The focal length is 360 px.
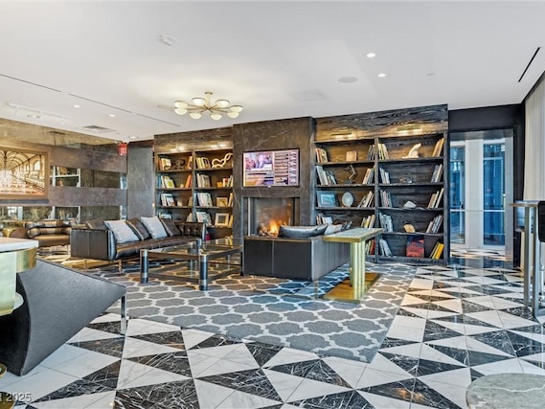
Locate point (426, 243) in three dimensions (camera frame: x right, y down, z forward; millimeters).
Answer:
(2678, 682, 6126)

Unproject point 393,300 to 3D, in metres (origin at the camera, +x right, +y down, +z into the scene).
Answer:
(1.30, 1.03, 3.81)

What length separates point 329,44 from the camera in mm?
3505

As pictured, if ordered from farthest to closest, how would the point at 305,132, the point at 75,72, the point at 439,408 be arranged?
the point at 305,132, the point at 75,72, the point at 439,408

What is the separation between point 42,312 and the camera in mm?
2223

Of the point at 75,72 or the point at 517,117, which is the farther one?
the point at 517,117

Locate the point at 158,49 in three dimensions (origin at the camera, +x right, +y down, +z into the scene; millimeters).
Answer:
(-1157, -1579, 3679)

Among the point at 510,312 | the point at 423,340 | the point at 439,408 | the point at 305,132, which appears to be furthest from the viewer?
the point at 305,132

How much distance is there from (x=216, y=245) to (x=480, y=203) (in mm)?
6338

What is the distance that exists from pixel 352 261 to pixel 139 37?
3.19m

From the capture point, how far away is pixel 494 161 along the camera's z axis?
26.6 ft

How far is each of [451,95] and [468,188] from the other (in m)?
3.81

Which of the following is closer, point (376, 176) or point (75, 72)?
point (75, 72)

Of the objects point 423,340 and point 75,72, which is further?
point 75,72

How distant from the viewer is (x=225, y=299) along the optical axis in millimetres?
3916

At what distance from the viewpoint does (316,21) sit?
3068 millimetres

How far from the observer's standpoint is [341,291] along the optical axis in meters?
4.12

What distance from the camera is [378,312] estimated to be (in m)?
3.40

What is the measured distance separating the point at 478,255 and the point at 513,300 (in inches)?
146

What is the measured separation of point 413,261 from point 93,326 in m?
4.98

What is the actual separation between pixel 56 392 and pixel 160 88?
12.9ft

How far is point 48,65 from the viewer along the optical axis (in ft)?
13.7

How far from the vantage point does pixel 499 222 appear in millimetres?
8043
